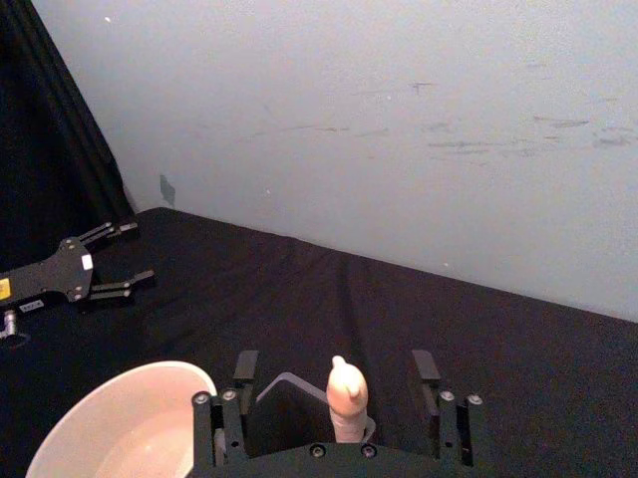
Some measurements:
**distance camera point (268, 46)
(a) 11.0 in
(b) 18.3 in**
(b) 18.3 in

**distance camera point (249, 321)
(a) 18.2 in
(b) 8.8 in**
(a) 18.2 in

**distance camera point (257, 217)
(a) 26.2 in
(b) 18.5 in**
(a) 26.2 in

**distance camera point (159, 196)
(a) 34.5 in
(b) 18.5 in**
(a) 34.5 in

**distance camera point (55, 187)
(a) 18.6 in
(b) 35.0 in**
(b) 35.0 in

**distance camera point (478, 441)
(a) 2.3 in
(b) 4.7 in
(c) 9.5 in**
(b) 4.7 in

